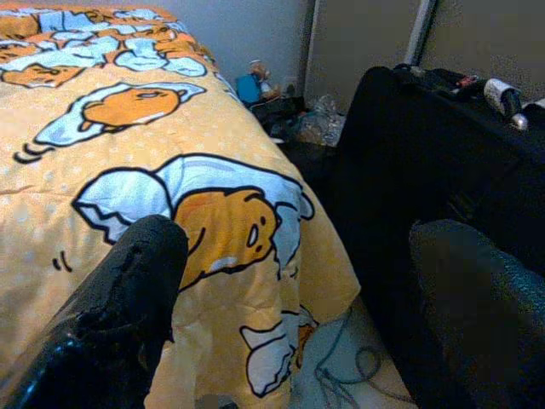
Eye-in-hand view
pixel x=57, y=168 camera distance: 396 mm
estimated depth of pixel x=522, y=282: 66 mm
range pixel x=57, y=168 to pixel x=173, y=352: 263 mm
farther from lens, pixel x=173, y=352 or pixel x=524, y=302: pixel x=173, y=352
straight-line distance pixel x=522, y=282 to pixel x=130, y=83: 623 mm
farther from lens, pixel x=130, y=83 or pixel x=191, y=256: pixel x=130, y=83
